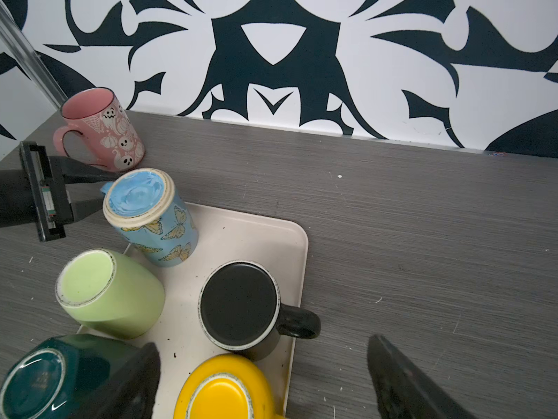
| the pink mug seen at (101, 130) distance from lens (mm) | 375 |
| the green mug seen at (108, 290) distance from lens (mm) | 224 |
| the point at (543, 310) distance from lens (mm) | 317 |
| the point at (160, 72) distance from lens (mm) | 519 |
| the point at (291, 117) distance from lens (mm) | 539 |
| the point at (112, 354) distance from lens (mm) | 218 |
